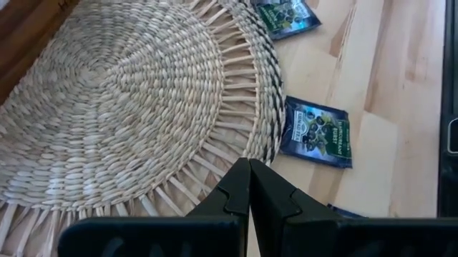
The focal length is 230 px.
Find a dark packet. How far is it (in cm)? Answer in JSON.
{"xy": [287, 14], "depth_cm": 28.1}
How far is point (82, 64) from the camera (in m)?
0.23
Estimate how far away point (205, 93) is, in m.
0.24
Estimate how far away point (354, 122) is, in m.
0.26
